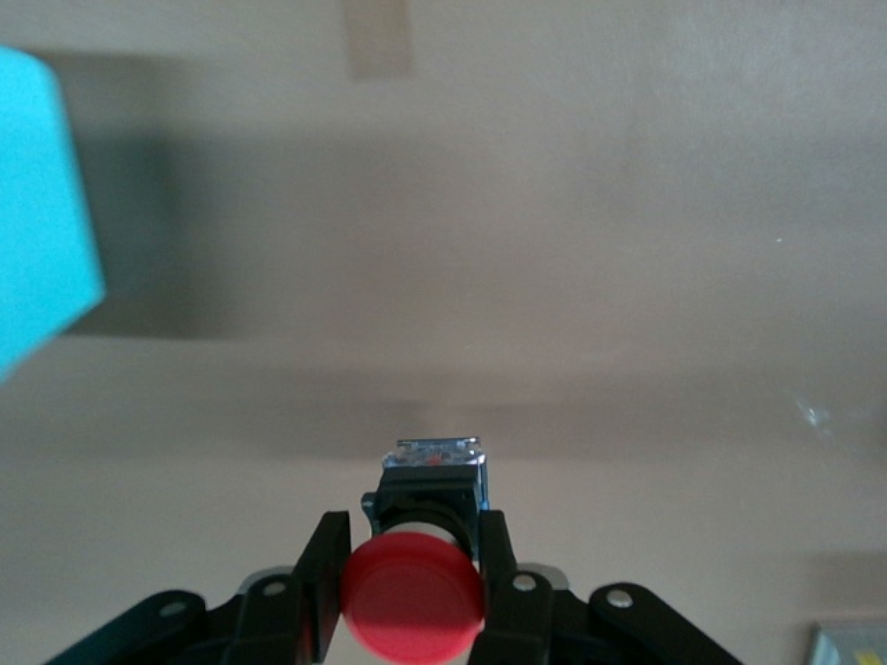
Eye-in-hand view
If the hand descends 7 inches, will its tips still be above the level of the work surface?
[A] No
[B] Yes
[A] No
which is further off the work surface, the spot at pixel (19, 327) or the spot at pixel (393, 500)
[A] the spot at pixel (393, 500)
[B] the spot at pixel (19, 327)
[A] the spot at pixel (393, 500)
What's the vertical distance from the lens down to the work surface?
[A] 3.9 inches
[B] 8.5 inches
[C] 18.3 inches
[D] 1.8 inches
[B] 8.5 inches
